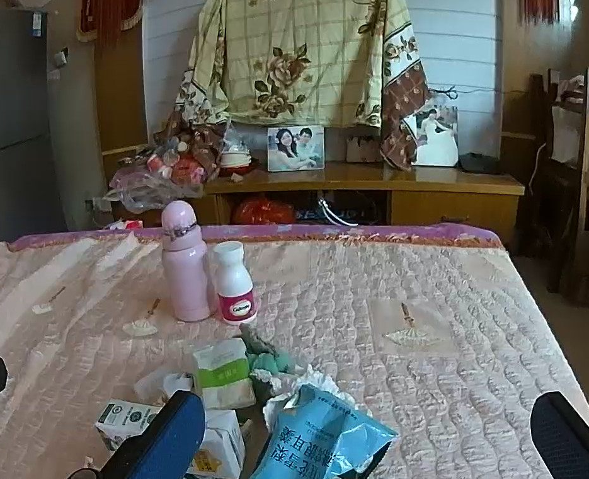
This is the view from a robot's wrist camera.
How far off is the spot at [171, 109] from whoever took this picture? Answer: 1.87 m
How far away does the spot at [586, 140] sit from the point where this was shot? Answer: 1.07 m
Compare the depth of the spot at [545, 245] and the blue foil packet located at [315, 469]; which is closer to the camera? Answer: the blue foil packet located at [315, 469]
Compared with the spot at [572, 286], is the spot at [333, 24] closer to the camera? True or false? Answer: false
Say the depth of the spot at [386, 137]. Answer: 1.48 m
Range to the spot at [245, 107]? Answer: 1.71 m
